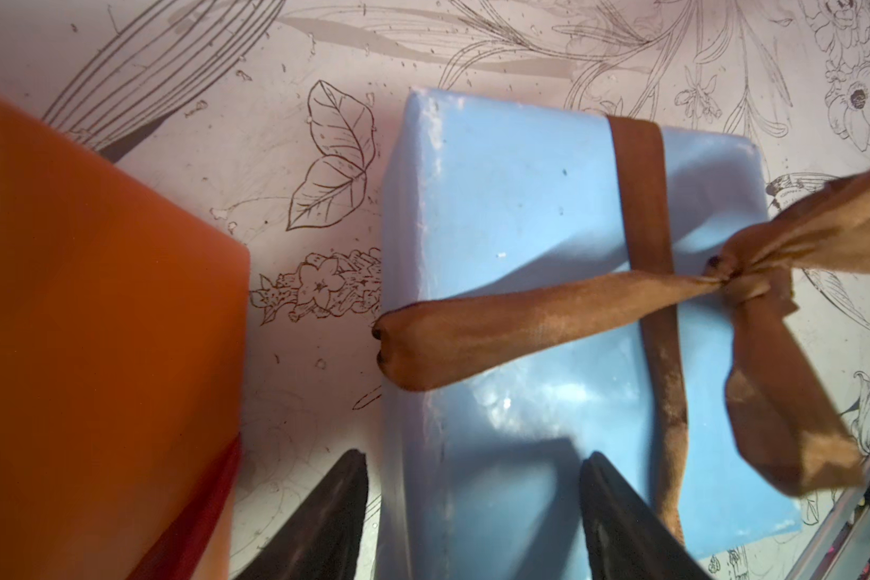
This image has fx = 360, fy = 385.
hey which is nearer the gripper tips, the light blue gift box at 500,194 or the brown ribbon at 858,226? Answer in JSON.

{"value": "light blue gift box"}

